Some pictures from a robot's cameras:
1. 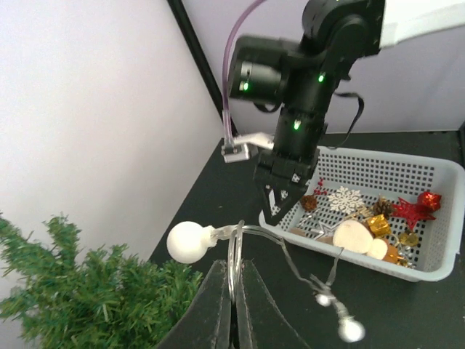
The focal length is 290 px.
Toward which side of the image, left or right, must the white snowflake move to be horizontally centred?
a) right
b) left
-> b
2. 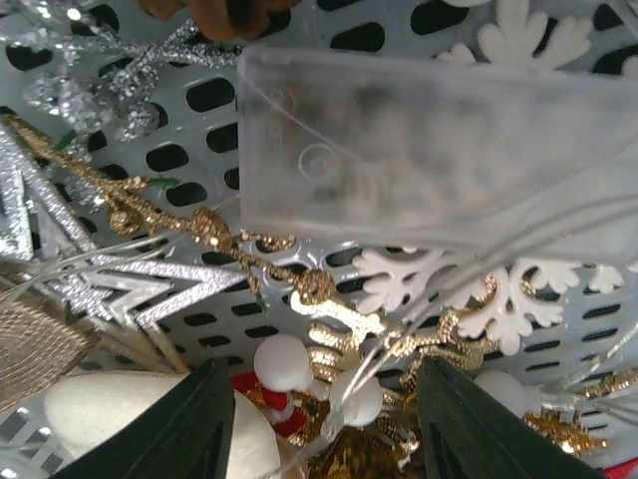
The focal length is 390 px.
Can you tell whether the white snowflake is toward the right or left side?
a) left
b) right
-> b
